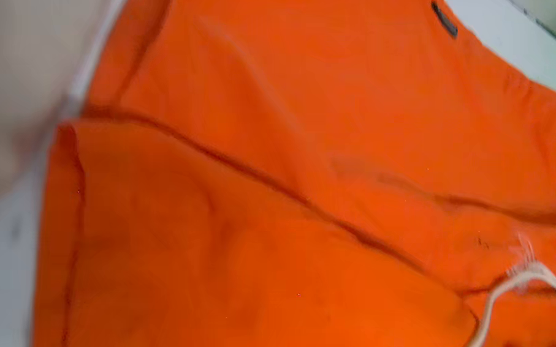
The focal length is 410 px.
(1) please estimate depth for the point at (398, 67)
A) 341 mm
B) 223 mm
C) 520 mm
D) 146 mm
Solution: A)
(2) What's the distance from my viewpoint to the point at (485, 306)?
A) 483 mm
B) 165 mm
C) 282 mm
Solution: C)
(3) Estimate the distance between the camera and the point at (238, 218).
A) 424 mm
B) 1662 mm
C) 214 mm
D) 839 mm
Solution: C)
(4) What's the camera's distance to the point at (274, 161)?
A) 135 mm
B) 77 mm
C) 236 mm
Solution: C)
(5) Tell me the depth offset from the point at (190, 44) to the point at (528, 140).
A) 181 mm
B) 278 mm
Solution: A)
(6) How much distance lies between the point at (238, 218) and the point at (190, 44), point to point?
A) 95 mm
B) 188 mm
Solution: A)
